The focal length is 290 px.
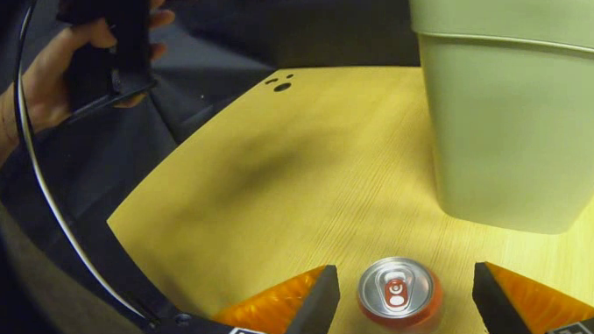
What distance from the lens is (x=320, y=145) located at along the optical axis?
1.614ft

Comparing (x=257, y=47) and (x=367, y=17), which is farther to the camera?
(x=257, y=47)

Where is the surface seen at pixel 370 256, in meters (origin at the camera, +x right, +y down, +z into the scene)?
(0.074, 0.113, 0.288)

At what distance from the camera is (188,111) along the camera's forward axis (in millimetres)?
1030

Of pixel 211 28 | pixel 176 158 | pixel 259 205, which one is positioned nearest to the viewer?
pixel 259 205

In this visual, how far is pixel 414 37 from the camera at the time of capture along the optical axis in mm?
524

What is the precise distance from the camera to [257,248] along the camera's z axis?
1.197 ft

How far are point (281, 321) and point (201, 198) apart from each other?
447 mm

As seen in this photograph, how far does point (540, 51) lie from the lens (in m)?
0.10

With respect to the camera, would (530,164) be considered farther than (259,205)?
No

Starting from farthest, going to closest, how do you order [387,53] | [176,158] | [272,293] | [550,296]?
1. [176,158]
2. [387,53]
3. [272,293]
4. [550,296]

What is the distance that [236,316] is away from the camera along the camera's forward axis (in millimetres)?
102

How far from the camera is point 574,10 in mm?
70

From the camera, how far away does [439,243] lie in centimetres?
26.0

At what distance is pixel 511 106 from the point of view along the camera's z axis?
14.4 centimetres

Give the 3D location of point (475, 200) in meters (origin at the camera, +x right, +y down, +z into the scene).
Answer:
(0.171, 0.040, 0.233)

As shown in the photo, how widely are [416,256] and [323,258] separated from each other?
107mm

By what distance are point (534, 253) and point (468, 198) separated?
10.1 centimetres

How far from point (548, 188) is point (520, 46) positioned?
5.62 inches

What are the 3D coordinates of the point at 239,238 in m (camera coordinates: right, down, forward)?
(-0.089, 0.113, 0.393)

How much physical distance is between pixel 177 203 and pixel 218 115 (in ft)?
1.22

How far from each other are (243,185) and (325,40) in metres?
0.47
